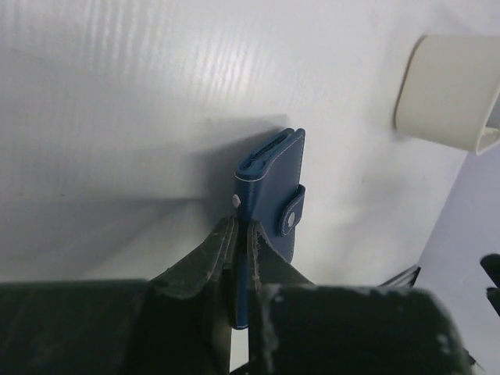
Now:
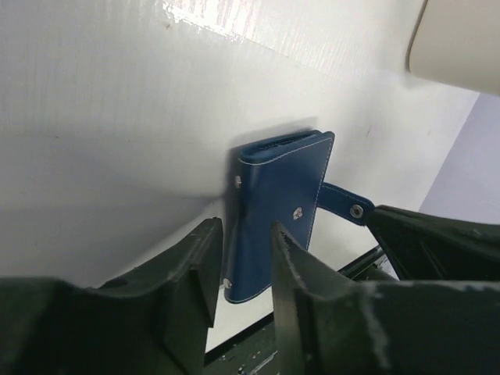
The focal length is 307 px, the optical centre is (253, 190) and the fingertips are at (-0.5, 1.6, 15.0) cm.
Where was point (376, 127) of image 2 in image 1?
[370, 177]
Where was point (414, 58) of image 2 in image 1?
[400, 117]
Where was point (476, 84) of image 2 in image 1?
[451, 143]
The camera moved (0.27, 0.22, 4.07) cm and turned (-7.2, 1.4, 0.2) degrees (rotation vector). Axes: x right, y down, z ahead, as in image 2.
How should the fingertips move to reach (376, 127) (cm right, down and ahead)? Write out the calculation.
Match in image 1: (370, 177)
Lens distortion: small
Corrected for the turn = (370, 177) rotated by (7.2, -1.4, -0.2) degrees = (363, 138)
Parallax in x = 363 - 376 = -13 px
Pixels from centre = 363 - 253 = 110 px
Depth = (focal length × move right - pixels from centre × move ahead) / parallax = (307 × 0.27 - 110 × 4.07) / (-13) = (82.89 - 447.7) / (-13) = -364.81 / (-13) = 28.1 cm
Right of the camera = (x - centre x) × depth / focal length = (376 - 253) × 28.1 / 307 = 11.3 cm
Down from the camera = (y - centre y) × depth / focal length = (127 - 190) × 28.1 / 307 = -5.8 cm
From the fingertips = (right, down, depth) - fingertips = (11.3, -5.8, 28.1) - (-0.5, 1.6, 15.0) = (11.8, -7.4, 13.1) cm
If I closed now, would that point be between the fingertips? no
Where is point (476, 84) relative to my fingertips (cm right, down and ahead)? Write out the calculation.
Match in image 1: (451, 143)
Lens distortion: small
Corrected for the turn = (451, 143) rotated by (7.2, -1.4, -0.2) degrees = (446, 103)
Parallax in x = 446 - 476 = -30 px
Pixels from centre = 446 - 253 = 193 px
Depth = (focal length × move right - pixels from centre × move ahead) / parallax = (307 × 0.27 - 193 × 4.07) / (-30) = (82.89 - 785.51) / (-30) = -702.62 / (-30) = 23.4 cm
Right of the camera ≈ 17.4 cm
Down from the camera ≈ -8.3 cm
From the fingertips = (right, down, depth) - fingertips = (17.4, -8.3, 23.4) - (-0.5, 1.6, 15.0) = (17.9, -9.9, 8.4) cm
If I closed now, would that point be between the fingertips? no
